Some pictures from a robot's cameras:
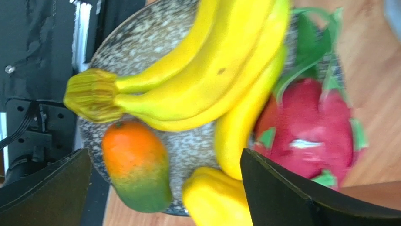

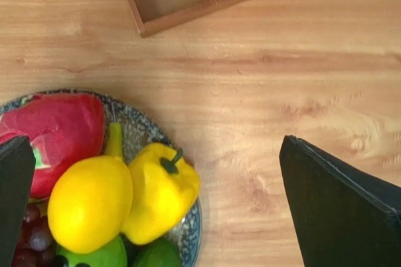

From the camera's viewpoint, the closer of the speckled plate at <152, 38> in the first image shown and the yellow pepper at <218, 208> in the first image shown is the speckled plate.
